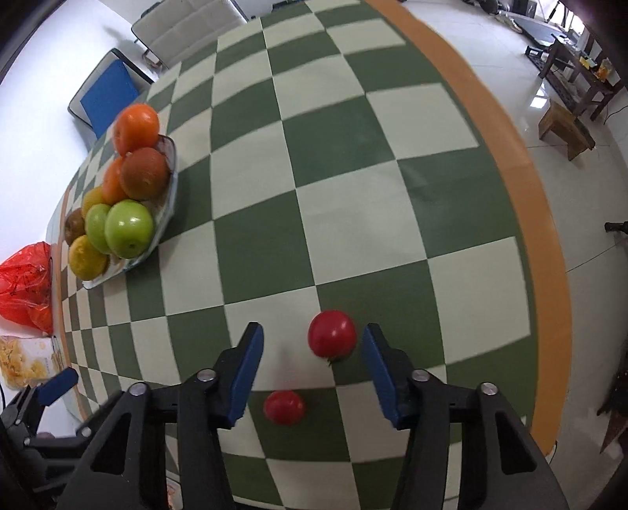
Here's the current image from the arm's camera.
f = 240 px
How far does the point at (214, 239) lie from the point of view of this shot?
(A) 8 inches
(B) 12 inches
(C) 19 inches
=> A
which one is more distant the point at (381, 170) or the point at (178, 319)
(A) the point at (381, 170)
(B) the point at (178, 319)
=> B
Where along the depth axis is the point at (329, 409), counting from the camera?
(A) 9 inches
(B) 6 inches
=> B
distance camera the point at (281, 309)
(A) 7 inches
(B) 5 inches
=> A
